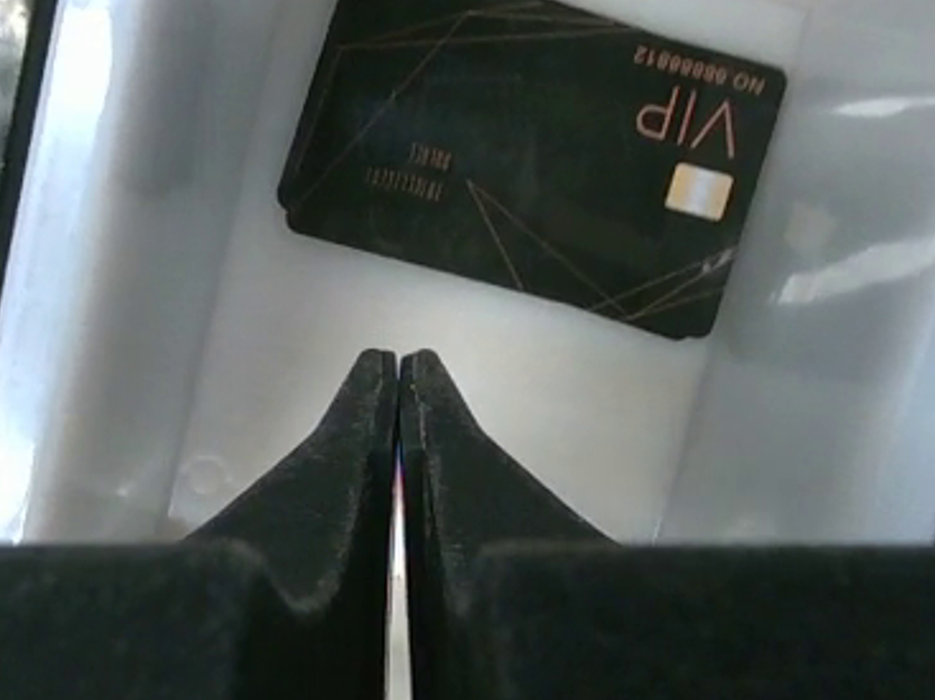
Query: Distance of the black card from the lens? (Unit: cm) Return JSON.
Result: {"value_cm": 19.1}
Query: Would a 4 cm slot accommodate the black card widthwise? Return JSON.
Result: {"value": false}
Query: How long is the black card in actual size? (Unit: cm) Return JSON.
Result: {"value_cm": 8.7}
